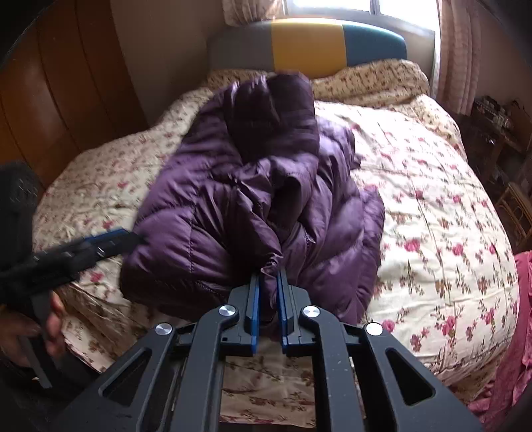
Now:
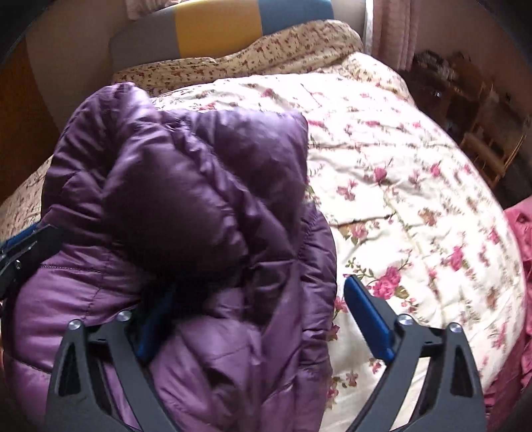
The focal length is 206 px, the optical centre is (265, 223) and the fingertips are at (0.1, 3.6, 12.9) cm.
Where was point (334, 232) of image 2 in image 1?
[388, 215]
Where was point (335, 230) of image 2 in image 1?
[388, 215]
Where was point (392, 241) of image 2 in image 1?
[418, 227]
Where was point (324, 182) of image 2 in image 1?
[386, 191]
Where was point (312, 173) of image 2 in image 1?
[380, 185]
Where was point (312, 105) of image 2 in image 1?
[384, 141]
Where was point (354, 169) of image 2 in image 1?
[404, 187]
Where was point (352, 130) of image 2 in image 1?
[407, 164]
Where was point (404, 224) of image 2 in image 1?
[426, 221]
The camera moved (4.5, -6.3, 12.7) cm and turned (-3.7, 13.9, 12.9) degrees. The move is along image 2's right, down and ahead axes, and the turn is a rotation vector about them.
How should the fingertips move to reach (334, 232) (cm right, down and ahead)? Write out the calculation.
Same point in image 1: (388, 215)
Lens distortion: too large to triangulate
Depth ~ 14.2 cm
Right of the camera ~ 5.0 cm
Down from the camera ~ 0.6 cm
From the fingertips = (right, down, depth) - fingertips = (5.0, 0.6, 14.2) - (0.1, 3.6, 12.9) = (4.9, -3.0, 1.3) cm
Between the fingers? no
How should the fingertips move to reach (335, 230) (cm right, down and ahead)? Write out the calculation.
Same point in image 1: (388, 215)
Lens distortion: too large to triangulate
Depth ~ 14.3 cm
Right of the camera ~ 5.1 cm
Down from the camera ~ 0.5 cm
From the fingertips = (right, down, depth) - fingertips = (5.1, 0.5, 14.3) - (0.1, 3.6, 12.9) = (5.0, -3.1, 1.4) cm
Between the fingers? no
